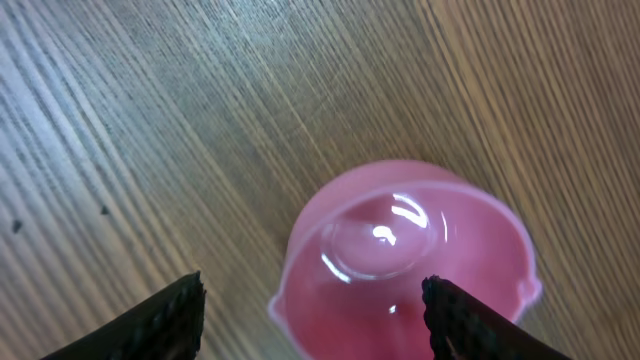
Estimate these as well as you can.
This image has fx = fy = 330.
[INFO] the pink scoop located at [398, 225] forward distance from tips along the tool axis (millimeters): 35
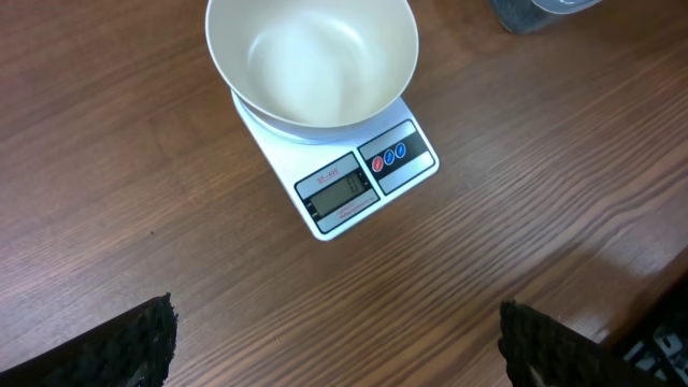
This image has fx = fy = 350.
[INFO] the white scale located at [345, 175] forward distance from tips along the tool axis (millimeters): 241
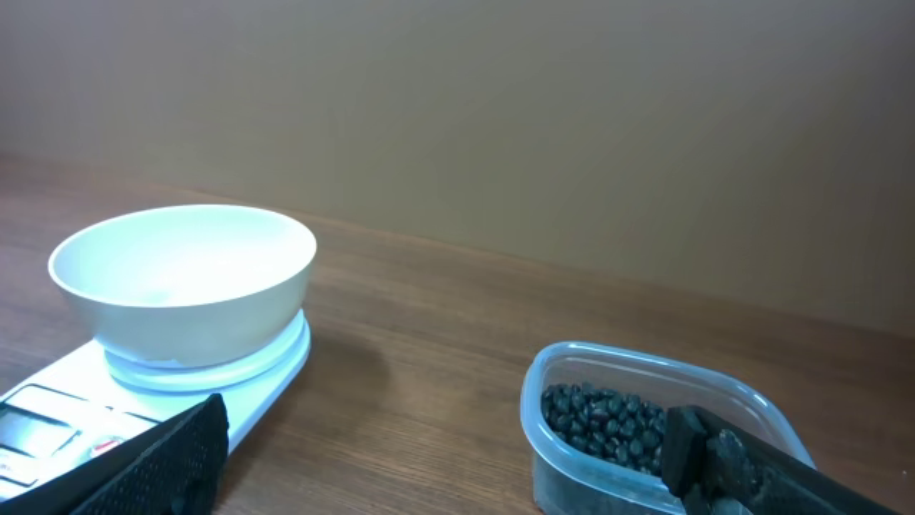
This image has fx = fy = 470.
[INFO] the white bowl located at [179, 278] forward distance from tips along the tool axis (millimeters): 274
